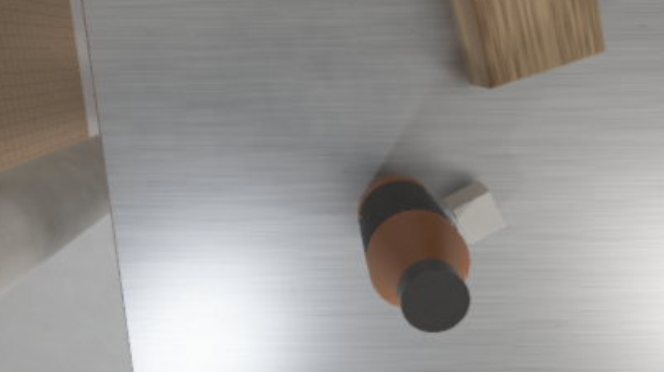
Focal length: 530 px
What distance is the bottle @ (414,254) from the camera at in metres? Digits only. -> 0.242
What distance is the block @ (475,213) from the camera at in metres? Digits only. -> 0.328
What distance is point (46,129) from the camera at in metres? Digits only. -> 0.872
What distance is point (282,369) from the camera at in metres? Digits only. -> 0.384
